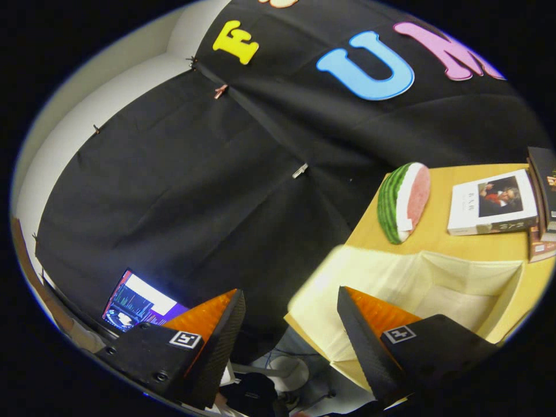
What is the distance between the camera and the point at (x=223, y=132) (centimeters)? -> 93.1cm
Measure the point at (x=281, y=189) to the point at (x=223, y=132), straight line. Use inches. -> 19.1in
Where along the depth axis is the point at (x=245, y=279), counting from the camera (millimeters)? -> 925mm
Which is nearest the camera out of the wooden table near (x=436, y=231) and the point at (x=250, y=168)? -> the wooden table near (x=436, y=231)
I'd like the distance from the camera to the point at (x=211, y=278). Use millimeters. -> 883mm
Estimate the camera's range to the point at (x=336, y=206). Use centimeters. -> 108.6cm
